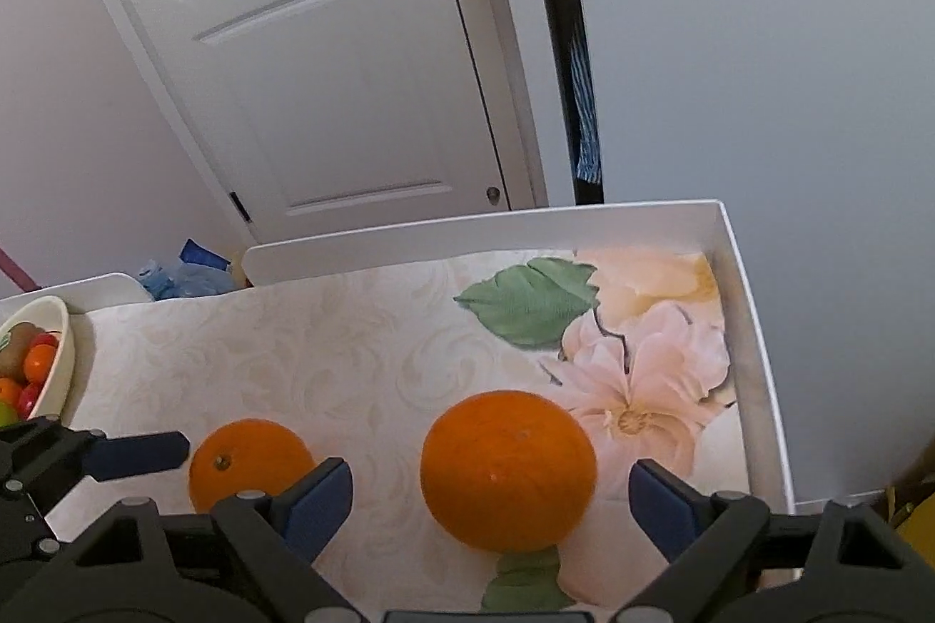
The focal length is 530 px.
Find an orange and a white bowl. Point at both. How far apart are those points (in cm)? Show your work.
Orange: pixel (509, 470), depth: about 16.4 cm
White bowl: pixel (45, 312), depth: about 33.9 cm
Gap across the image: about 39.4 cm
Depth gap = 33.9 - 16.4 = 17.5 cm
Distance = sqrt(gap across the image^2 + depth gap^2) = sqrt(39.4^2 + 17.5^2) = 43.1 cm
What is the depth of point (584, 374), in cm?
23.2
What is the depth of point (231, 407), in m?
0.264
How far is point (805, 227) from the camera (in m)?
0.322
